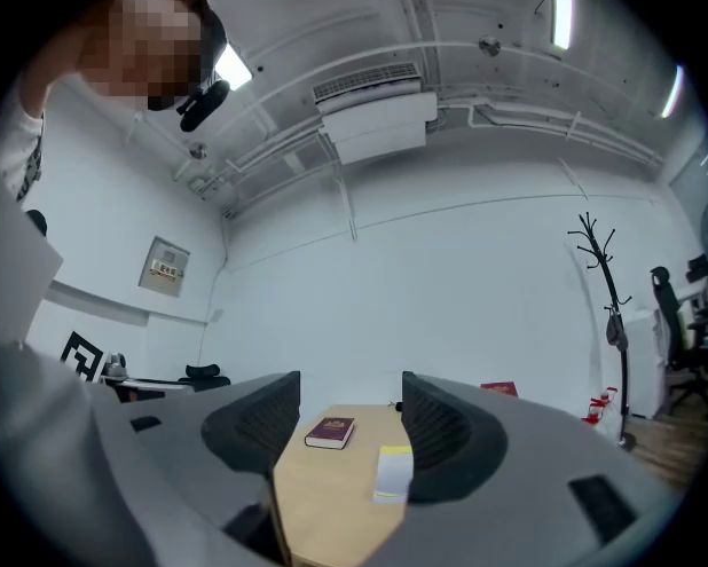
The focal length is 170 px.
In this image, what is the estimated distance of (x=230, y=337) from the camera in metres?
1.52

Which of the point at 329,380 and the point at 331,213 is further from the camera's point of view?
the point at 331,213

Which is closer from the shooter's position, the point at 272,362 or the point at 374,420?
the point at 374,420

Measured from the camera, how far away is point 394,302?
1.17 metres

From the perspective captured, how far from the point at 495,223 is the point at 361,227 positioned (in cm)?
111.0

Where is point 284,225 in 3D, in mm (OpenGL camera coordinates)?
(-761, 649, -1782)

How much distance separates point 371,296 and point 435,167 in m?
1.45

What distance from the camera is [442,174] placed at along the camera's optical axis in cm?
141.6

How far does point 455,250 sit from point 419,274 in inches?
13.01

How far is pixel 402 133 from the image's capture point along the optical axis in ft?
4.22

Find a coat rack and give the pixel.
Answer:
(623, 382)

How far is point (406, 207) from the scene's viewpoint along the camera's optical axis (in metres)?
1.40

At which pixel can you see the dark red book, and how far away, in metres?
[331, 432], 0.560 metres

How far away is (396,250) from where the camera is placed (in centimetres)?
129.8

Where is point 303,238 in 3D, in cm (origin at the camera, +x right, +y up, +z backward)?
(-49.6, 43.8, -162.3)

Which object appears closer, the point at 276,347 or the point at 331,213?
the point at 276,347

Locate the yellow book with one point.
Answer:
(394, 470)

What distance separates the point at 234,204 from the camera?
1.97 metres

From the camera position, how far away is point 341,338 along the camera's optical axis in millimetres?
1196

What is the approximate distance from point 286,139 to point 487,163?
2.05 m
